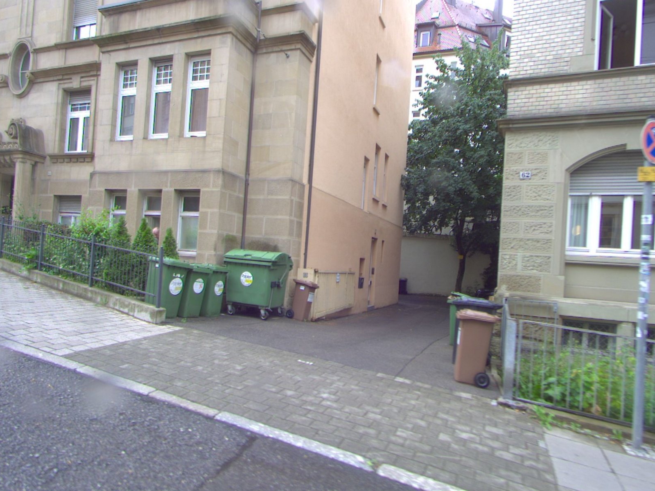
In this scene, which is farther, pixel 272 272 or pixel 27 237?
pixel 27 237

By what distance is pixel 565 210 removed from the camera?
7469 mm

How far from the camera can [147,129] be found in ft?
33.8

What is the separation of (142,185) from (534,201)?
348 inches

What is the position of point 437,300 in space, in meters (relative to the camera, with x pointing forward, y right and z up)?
(23.83, 6.54, -3.19)

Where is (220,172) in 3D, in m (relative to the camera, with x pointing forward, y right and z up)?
(9.24, -2.41, 1.59)

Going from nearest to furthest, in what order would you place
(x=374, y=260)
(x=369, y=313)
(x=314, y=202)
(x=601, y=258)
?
1. (x=601, y=258)
2. (x=314, y=202)
3. (x=369, y=313)
4. (x=374, y=260)

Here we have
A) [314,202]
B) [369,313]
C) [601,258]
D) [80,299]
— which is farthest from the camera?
[369,313]

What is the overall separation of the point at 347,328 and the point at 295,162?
13.4 ft

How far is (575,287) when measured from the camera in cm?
741

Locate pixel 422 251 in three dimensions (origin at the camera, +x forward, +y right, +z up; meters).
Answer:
(27.71, 6.58, -0.41)

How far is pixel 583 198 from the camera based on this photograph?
25.2ft

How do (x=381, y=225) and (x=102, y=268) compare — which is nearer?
(x=102, y=268)

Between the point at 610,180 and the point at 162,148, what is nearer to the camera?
the point at 610,180

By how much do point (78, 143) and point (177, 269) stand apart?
810 centimetres

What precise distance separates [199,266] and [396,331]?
5138 mm

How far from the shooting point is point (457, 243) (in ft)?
76.0

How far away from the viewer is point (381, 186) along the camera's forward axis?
1694cm

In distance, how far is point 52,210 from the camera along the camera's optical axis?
12705 mm

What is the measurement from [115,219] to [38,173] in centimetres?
614

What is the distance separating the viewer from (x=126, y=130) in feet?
36.9

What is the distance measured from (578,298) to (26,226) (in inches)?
530

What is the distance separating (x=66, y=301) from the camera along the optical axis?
7594 millimetres
